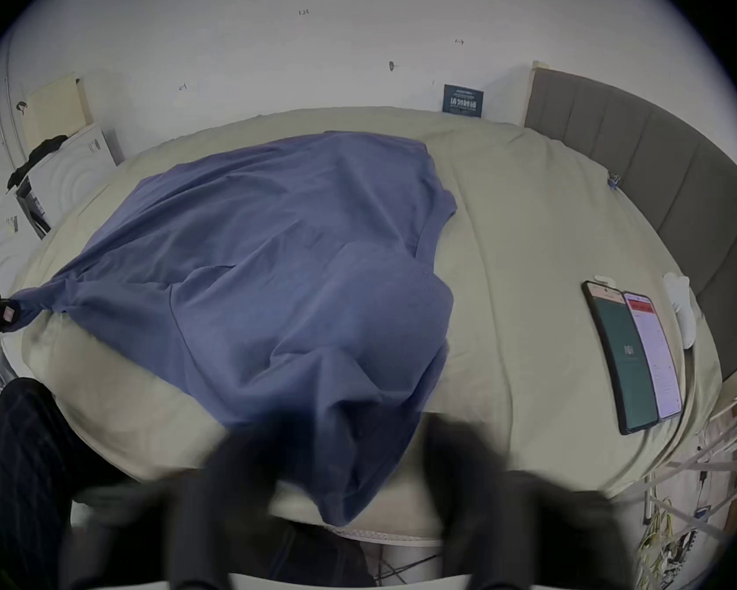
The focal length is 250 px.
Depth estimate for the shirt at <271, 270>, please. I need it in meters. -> About 0.201 m
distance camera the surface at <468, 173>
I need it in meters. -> About 0.343 m
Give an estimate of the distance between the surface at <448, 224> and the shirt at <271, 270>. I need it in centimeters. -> About 18.6 cm
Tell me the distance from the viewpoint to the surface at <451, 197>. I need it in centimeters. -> About 28.0 cm
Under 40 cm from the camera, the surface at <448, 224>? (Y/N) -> Y
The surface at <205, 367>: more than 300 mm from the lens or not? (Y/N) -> N
